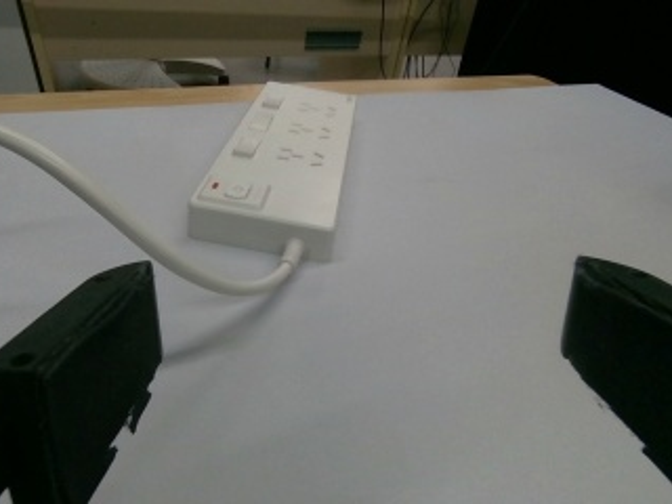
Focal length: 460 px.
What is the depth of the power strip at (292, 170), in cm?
30.3
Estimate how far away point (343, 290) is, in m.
0.259
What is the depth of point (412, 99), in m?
0.507
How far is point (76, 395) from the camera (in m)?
0.064
